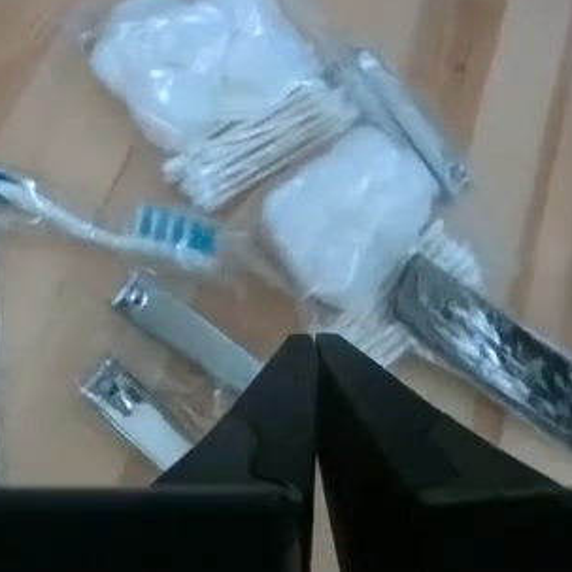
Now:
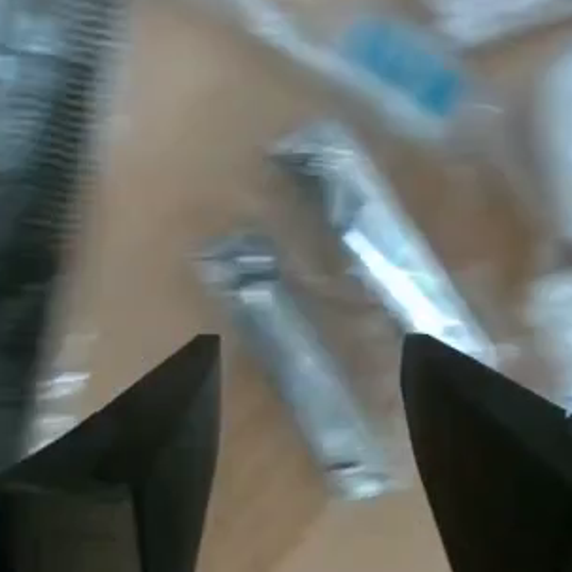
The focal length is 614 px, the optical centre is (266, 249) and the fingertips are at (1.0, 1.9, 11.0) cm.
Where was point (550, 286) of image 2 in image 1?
[316, 327]
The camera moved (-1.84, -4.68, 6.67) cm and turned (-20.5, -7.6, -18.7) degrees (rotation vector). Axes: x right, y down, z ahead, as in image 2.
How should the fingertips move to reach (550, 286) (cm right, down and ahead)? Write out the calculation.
Match in image 1: (316, 327)
Lens distortion: small
Without the rotation = (316, 327) rotated by (20.5, 7.6, 18.7) degrees = (408, 134)
Disparity in y = 134 - 286 = -152 px
Pixels from centre = 134 - 249 = -115 px
Depth = (focal length × move down - pixels from centre × move ahead) / disparity = (614 × (-4.68) - (-115) × 6.67) / (-152) = (-2873.52 - (-767.05)) / (-152) = -2106.47 / (-152) = 13.9 cm
Right of the camera = (x - centre x) × depth / focal length = (550 - 266) × 13.9 / 614 = 6.4 cm
Down from the camera = (y - centre y) × depth / focal length = (286 - 249) × 13.9 / 614 = 0.8 cm
From the fingertips = (right, down, depth) - fingertips = (6.4, 0.8, 13.9) - (1.0, 1.9, 11.0) = (5.4, -1.1, 2.9) cm
If I closed now, would that point be between the fingertips? no
